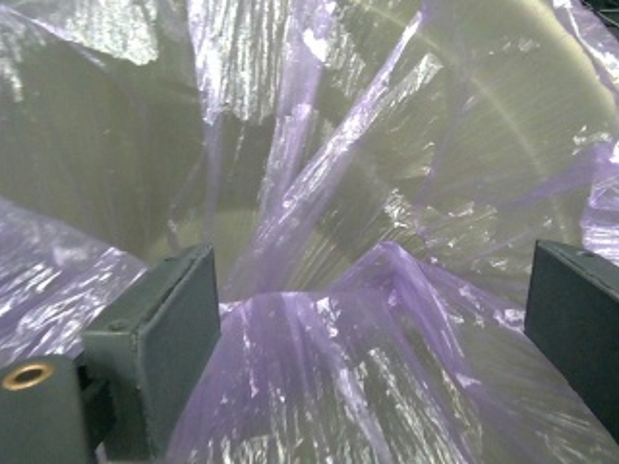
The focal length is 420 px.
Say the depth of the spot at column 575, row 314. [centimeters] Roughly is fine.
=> 8 centimeters
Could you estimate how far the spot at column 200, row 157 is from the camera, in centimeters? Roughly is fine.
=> 16 centimeters
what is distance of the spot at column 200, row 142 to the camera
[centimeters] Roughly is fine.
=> 15 centimeters
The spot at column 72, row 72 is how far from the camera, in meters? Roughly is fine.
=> 0.13 meters
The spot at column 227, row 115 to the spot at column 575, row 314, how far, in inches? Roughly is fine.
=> 5 inches
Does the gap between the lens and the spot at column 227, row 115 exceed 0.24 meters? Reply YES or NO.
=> NO
